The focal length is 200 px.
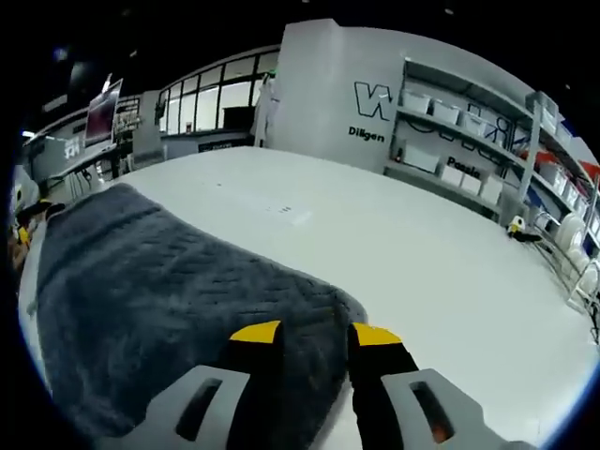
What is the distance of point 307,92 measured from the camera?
5.509 ft

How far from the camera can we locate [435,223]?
16.00 inches

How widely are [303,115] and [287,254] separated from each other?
2.04 metres

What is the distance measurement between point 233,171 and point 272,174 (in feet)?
0.31

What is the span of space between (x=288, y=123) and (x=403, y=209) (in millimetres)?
1874

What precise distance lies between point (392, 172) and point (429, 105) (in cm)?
86.1

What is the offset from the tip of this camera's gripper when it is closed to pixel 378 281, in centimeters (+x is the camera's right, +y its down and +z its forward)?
(6.4, -0.3, 7.9)

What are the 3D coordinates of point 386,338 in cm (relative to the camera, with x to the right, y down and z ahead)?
(3.9, 5.3, 8.5)

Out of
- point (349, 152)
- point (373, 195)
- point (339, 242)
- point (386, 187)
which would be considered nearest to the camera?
point (339, 242)

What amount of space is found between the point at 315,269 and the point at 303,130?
2.04 meters

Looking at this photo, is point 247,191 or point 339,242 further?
point 247,191

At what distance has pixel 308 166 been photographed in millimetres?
583

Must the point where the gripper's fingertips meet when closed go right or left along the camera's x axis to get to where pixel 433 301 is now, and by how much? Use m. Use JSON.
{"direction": "right", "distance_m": 0.134}

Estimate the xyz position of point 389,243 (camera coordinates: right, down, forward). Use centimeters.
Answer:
(12.0, 1.3, 28.3)

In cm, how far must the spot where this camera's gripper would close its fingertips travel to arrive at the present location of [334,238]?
14.7

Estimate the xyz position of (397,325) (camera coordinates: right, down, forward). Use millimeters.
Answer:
(82, 85, 158)

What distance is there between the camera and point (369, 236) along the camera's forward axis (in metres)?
0.29

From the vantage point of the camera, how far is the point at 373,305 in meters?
0.18

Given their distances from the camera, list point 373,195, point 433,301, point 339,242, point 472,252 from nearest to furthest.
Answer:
point 433,301 < point 339,242 < point 472,252 < point 373,195

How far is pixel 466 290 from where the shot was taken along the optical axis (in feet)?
0.71

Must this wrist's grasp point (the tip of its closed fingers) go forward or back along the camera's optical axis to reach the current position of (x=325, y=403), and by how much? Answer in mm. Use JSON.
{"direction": "back", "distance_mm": 36}

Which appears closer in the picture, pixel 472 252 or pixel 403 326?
pixel 403 326

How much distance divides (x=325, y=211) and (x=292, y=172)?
0.21 metres

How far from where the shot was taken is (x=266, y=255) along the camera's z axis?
0.21m

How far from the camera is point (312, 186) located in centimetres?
42.7

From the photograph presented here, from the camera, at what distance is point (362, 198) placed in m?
0.43

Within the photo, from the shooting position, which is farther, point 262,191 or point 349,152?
point 349,152
